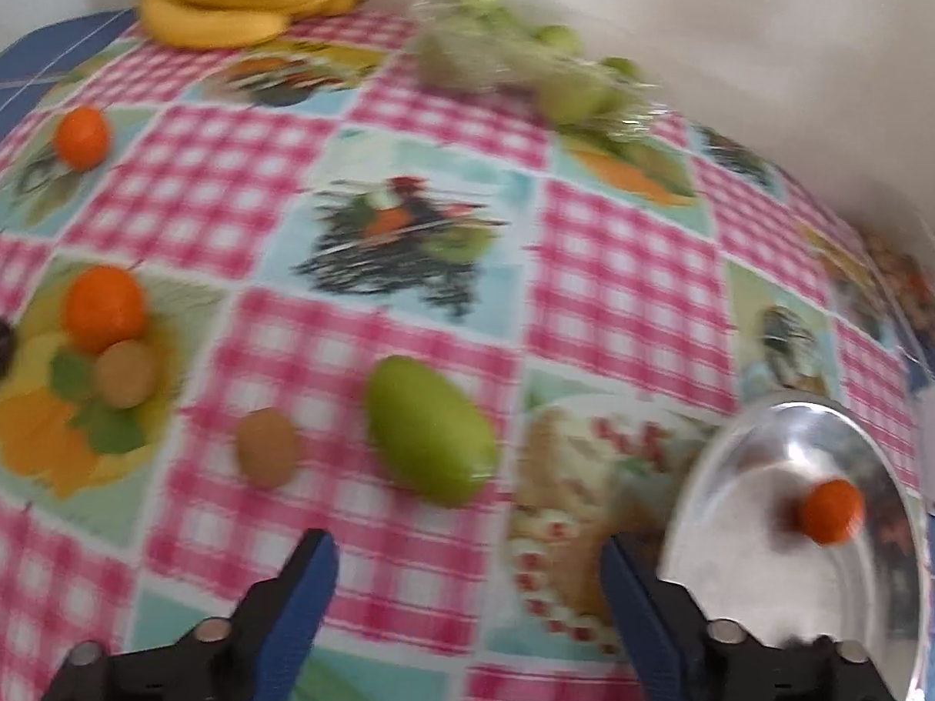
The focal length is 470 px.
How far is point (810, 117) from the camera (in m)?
0.303
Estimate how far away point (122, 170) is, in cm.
19.2
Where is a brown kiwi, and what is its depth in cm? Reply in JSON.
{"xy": [266, 458], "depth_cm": 14.2}
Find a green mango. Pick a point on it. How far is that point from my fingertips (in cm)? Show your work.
Where the fingertips would meet: at (462, 532), depth ≈ 13.1 cm
Green mango: at (429, 429), depth ≈ 14.5 cm
Forward = object depth - fingertip depth = 14.5 - 13.1 = 1.4 cm
Right of the fingertips ≈ -1.0 cm
Down from the fingertips ≈ -2.9 cm
Total distance = √(forward² + right² + down²) = √(1.4² + (-1.0)² + (-2.9)²) = 3.4 cm
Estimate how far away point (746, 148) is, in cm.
35.8
